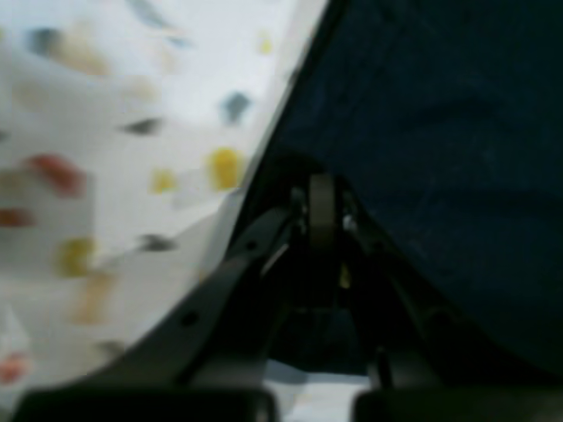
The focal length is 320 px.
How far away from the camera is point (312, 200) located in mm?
103

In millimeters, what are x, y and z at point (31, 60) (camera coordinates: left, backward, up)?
(66, -92, 40)

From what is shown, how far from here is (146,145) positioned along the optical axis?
0.333ft

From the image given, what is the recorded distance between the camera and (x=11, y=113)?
0.311 feet

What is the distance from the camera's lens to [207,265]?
0.11 m

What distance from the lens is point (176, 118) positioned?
0.334 feet

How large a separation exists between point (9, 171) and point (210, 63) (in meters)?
0.07

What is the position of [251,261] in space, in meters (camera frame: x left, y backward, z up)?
(0.007, -0.083, -0.013)

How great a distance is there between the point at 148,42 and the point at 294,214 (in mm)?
65

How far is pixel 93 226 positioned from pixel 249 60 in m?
0.07

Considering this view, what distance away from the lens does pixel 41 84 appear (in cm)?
9.4

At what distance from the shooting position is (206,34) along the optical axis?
98 millimetres

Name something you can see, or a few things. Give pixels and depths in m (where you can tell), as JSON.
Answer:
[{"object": "t-shirt", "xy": [494, 176]}, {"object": "table", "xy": [84, 147], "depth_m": 0.100}]

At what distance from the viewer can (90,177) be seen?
0.333 feet

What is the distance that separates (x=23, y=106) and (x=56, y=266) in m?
0.05
